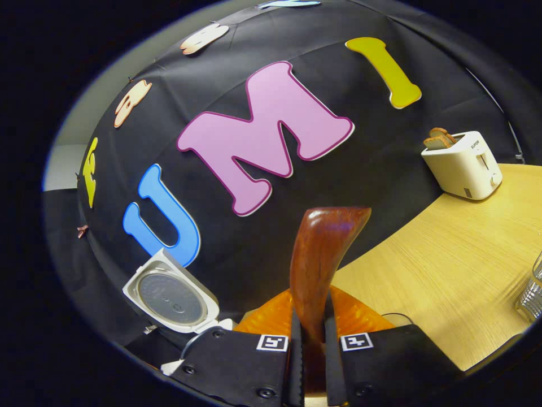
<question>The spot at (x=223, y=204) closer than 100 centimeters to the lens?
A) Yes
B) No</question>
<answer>A)</answer>
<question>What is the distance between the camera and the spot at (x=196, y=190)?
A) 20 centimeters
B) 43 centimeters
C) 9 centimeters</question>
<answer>B)</answer>
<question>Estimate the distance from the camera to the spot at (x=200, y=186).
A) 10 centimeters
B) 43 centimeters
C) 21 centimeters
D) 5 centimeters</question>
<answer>B)</answer>
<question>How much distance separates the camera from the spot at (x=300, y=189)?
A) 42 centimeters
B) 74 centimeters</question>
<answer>A)</answer>
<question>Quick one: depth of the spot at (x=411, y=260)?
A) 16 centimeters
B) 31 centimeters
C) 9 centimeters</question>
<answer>B)</answer>
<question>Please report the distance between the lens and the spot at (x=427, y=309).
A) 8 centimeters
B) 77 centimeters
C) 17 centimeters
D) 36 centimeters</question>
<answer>C)</answer>
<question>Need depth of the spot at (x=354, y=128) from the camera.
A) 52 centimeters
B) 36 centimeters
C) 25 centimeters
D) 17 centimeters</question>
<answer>B)</answer>
